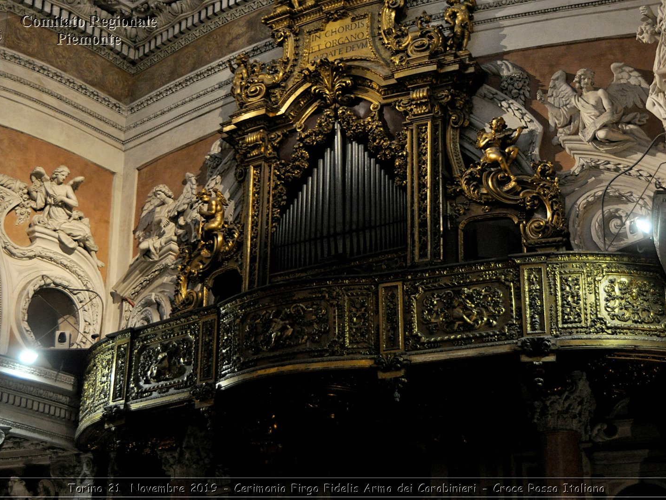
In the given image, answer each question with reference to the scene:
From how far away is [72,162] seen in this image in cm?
1687

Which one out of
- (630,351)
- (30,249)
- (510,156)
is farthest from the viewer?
(30,249)

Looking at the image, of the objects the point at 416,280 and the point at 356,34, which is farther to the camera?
the point at 356,34

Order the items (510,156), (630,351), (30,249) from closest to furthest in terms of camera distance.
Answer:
(630,351)
(510,156)
(30,249)

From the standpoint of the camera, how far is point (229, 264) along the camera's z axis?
47.6ft

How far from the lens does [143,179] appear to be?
1709 centimetres

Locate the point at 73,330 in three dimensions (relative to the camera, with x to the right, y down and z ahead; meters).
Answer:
(-3.65, 1.14, 15.97)

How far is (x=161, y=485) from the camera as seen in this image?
586 inches

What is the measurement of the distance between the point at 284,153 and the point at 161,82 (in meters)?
3.64

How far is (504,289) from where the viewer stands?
11455 mm

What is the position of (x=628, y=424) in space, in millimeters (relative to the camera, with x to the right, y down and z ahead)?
(3168, 1875, 12153)

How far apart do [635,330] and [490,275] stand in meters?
1.53

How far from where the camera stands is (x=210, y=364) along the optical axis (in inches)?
501

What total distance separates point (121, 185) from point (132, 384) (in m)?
4.74

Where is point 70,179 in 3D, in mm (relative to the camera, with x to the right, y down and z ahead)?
(-3858, -1032, 16701)

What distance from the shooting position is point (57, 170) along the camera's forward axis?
1648 cm

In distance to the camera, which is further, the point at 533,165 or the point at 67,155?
the point at 67,155

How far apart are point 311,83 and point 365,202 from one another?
2.12 metres

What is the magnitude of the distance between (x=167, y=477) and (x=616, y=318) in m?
6.59

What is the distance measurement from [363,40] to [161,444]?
226 inches

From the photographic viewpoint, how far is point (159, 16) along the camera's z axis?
17572 millimetres

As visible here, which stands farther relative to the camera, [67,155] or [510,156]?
[67,155]

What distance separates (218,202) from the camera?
583 inches
